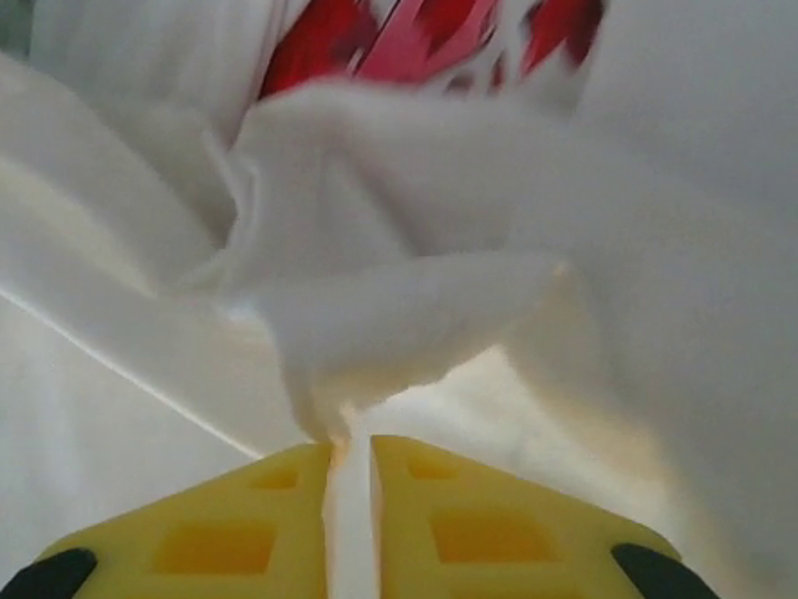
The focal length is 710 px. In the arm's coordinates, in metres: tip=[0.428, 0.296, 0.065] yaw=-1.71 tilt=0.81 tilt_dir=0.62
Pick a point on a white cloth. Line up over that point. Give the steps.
White cloth: at (641, 296)
Where the gripper would land: (435, 441)
Offset right in the image ≈ 0.031 m
Offset up in the image ≈ 0.022 m
Image right, in the arm's axes = (cos(yaw), sin(yaw)) = (cos(-1.71), sin(-1.71)) = (-0.139, -0.990)
Image up, in the arm's axes = (-sin(yaw), cos(yaw)) = (0.990, -0.139)
Move = offset right · image right + offset up · image up = 0.031 · (-0.139, -0.990) + 0.022 · (0.990, -0.139) = (0.017, -0.034) m
Target = tip + move = (0.428, 0.296) + (0.017, -0.034) = (0.445, 0.262) m
Length of the move = √(0.017² + (-0.034)²) = 0.038 m
Lined up before the move (within 0.02 m)? 0.038 ≥ 0.02, so no
